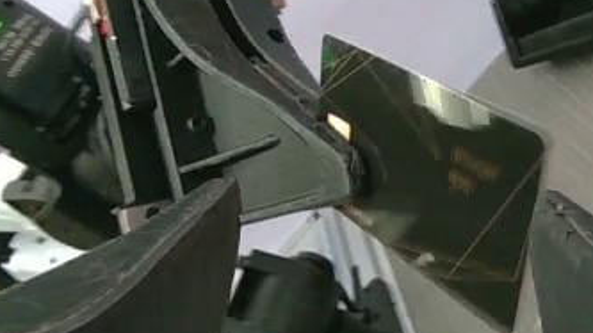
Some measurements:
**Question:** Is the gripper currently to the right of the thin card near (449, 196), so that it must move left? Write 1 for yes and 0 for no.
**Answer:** 0

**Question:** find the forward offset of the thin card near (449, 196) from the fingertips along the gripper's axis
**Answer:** 1.5 centimeters

